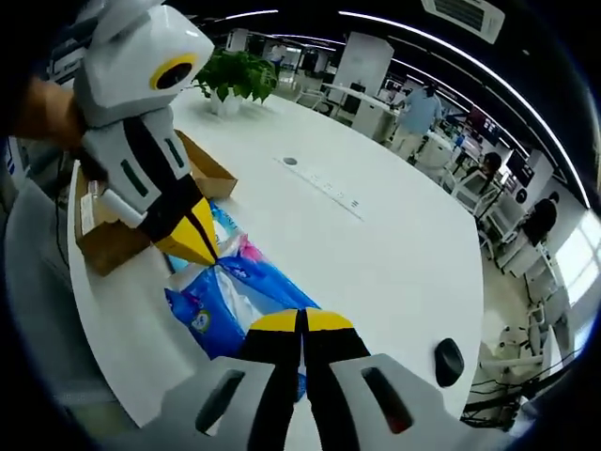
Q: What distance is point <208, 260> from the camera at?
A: 13.3 cm.
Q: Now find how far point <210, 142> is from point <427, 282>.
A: 67.9 cm.
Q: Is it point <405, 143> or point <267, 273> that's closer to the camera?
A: Point <267, 273>.
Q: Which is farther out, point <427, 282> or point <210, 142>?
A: Point <210, 142>.
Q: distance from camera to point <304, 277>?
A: 30.1 cm.
